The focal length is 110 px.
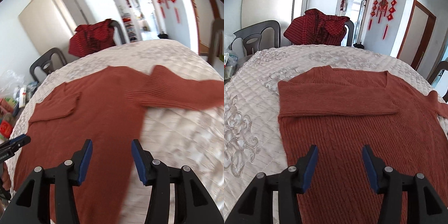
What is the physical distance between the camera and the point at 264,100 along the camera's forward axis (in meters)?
0.190

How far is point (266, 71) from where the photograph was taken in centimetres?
27.3

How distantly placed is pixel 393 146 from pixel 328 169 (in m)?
0.099

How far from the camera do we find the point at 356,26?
282.1 centimetres

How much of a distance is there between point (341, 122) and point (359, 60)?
1.022 ft

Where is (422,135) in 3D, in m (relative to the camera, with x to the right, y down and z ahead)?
(0.163, 0.042, 0.164)

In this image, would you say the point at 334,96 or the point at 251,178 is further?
the point at 334,96

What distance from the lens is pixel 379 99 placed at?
0.724 feet

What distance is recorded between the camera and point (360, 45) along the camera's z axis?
2989 mm

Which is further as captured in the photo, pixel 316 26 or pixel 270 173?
pixel 316 26

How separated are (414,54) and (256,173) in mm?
3303

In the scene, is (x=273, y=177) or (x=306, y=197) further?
(x=306, y=197)

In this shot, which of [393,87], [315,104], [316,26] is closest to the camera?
[315,104]

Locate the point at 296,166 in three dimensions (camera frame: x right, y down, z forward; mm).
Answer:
(-31, 42, 76)

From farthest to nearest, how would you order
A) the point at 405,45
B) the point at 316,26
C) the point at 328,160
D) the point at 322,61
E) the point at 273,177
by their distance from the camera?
the point at 405,45
the point at 316,26
the point at 322,61
the point at 328,160
the point at 273,177

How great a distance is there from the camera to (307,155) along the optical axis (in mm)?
91

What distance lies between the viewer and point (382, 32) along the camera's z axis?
1.994m

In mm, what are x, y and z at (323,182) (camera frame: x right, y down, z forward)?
(-14, 77, 106)

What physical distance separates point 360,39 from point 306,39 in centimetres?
309.1

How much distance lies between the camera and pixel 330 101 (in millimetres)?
194

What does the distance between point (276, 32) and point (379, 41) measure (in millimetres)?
2547

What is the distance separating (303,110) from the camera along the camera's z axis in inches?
6.52

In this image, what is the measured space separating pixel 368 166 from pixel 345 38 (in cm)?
85.2
